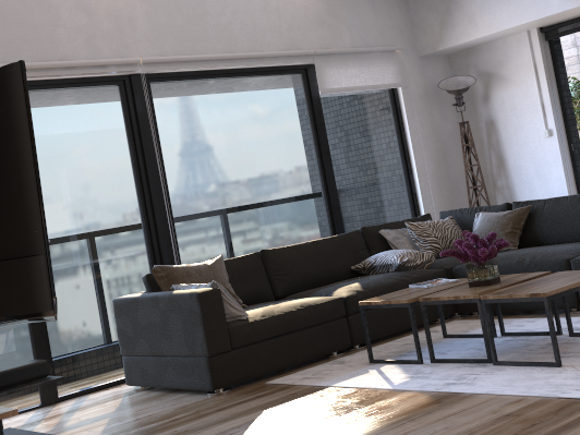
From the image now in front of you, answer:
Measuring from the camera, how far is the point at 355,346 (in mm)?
6124

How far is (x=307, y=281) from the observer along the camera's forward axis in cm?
671

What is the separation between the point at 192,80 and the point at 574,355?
356 centimetres

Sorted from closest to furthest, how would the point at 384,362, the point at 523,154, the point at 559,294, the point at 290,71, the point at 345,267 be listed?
the point at 559,294 < the point at 384,362 < the point at 345,267 < the point at 290,71 < the point at 523,154

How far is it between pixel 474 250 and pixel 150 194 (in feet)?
8.28

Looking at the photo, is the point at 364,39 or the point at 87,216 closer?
the point at 87,216

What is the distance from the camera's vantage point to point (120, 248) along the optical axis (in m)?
6.56

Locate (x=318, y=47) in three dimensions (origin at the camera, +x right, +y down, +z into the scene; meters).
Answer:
(0.23, -1.38, 7.77)

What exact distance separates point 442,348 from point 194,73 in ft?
9.21

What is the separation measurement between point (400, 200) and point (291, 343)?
287 cm

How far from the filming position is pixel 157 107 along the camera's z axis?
6848mm

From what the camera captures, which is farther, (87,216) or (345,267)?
(345,267)

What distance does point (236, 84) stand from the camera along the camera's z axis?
7.31 m

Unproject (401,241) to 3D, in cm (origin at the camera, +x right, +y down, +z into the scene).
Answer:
(83, 18, 719)

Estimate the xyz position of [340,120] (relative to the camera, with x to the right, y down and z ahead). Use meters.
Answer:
(0.42, -0.80, 7.95)

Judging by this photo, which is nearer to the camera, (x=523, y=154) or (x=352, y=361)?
(x=352, y=361)

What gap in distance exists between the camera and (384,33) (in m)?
8.26

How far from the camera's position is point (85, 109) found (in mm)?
6492

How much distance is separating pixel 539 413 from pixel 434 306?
2.73 metres

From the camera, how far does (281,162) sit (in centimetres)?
751

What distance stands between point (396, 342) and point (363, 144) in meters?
2.48

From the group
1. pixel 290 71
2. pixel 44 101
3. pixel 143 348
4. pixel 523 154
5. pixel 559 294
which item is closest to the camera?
pixel 559 294

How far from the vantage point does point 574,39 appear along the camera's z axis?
11340 mm
